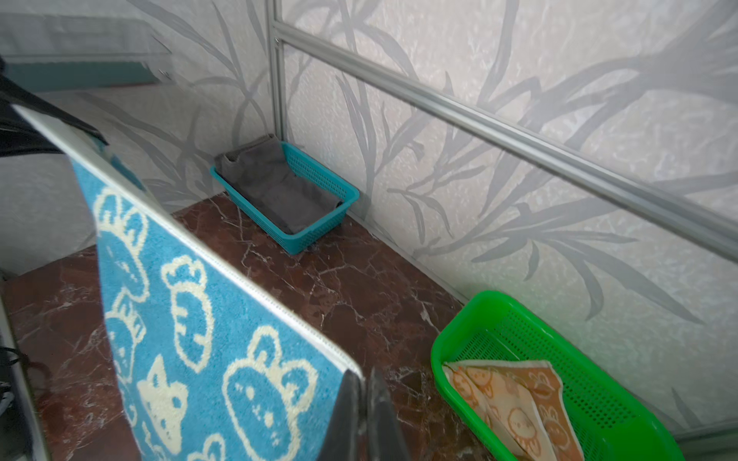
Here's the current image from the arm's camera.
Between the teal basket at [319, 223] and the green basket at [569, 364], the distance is 58.9 cm.
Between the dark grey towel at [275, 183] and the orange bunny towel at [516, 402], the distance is 77.8 cm.
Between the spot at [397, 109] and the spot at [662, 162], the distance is 45.1 cm.
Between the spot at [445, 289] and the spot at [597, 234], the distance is 33.0 cm.
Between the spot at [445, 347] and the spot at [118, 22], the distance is 88.0 cm.
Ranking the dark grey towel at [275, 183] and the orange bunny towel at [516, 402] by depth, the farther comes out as the dark grey towel.
